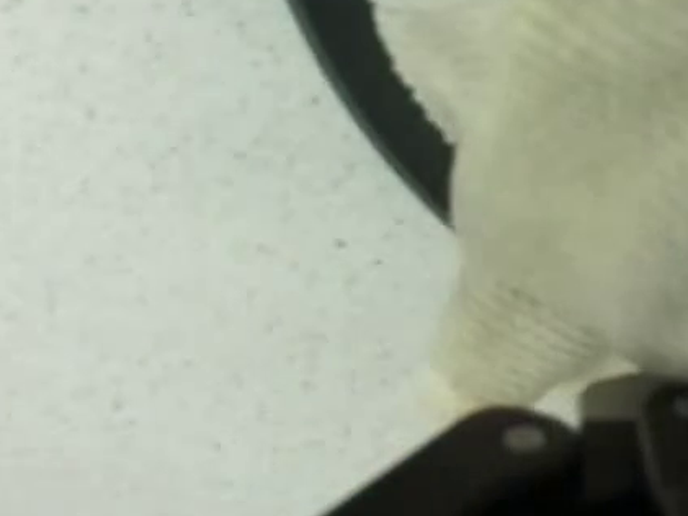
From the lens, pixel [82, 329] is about thirty-two centimetres away.
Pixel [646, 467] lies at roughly twelve centimetres from the camera.
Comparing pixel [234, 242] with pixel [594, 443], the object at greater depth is pixel [234, 242].
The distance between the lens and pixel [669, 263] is thirteen centimetres.
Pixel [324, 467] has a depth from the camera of thirty-four centimetres.
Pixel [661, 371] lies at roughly fourteen centimetres from the camera.
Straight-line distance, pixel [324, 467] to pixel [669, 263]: twenty-two centimetres.
